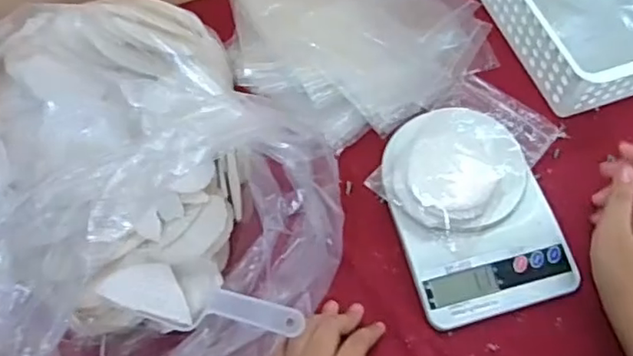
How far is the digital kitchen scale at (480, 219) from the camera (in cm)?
49.7
